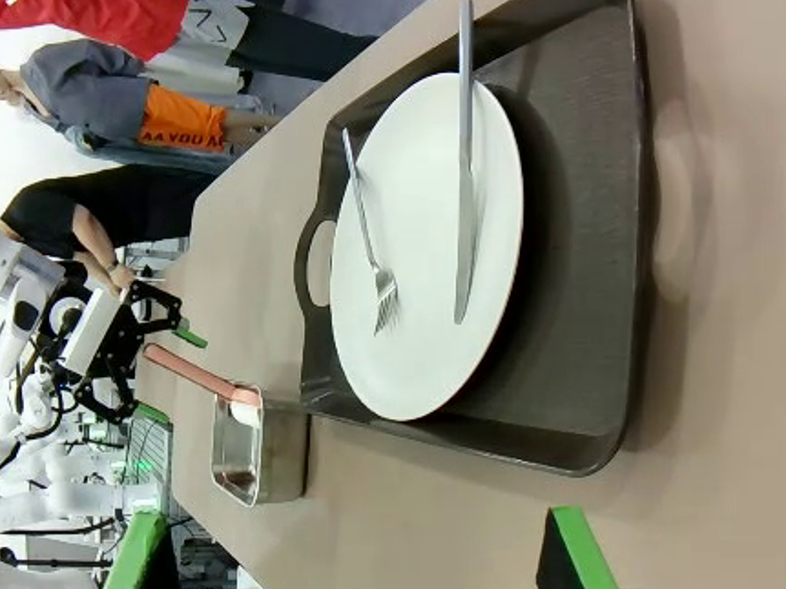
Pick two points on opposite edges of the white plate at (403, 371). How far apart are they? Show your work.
Real span: about 24.0 cm
Opposite edges: (391, 419), (457, 91)
Span in pixels = sqrt((457 - 391)^2 + (419 - 91)^2) = 335 px
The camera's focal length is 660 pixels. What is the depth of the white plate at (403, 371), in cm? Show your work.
Depth = focal length * real span / span in pixels = 660 * 24.0 / 335 = 47.3 cm
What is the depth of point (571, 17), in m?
0.37
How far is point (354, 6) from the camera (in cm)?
257.7
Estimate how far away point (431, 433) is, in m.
0.45
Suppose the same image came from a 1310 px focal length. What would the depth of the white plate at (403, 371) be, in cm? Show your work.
Depth = focal length * real span / span in pixels = 1310 * 24.0 / 335 = 93.9 cm
